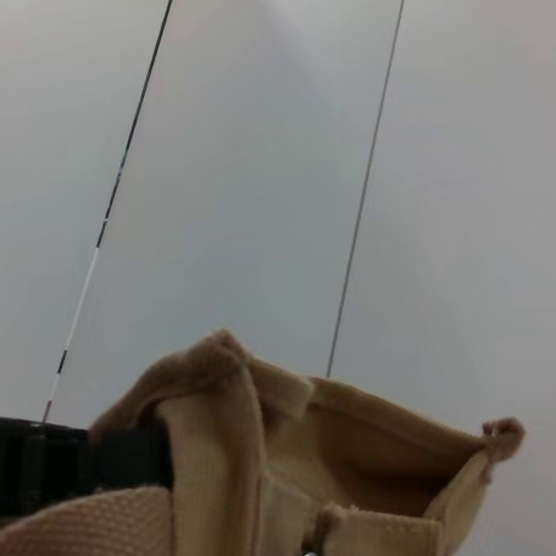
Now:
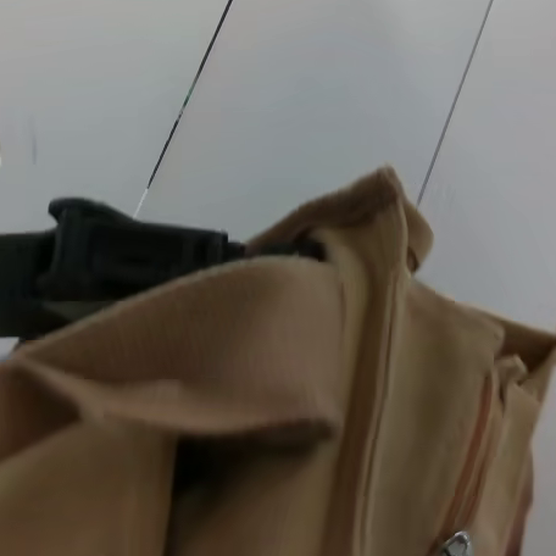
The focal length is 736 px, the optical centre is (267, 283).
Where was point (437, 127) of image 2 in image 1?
[358, 170]
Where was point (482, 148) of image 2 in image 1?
[403, 184]
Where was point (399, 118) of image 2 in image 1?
[322, 166]
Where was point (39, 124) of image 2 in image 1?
out of view
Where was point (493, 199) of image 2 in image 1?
[420, 233]
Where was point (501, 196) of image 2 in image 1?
[428, 229]
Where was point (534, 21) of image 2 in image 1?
[434, 58]
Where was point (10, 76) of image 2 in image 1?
out of view
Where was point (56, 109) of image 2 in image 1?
out of view
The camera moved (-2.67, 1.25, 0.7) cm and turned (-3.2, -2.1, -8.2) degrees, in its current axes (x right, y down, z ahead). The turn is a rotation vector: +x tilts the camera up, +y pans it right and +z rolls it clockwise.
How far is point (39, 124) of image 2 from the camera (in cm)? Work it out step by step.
Same point in image 1: out of view, so can't triangulate
Estimated depth ≈ 79.4 cm
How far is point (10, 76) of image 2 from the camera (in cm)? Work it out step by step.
Same point in image 1: out of view, so can't triangulate
Estimated depth ≈ 76.6 cm
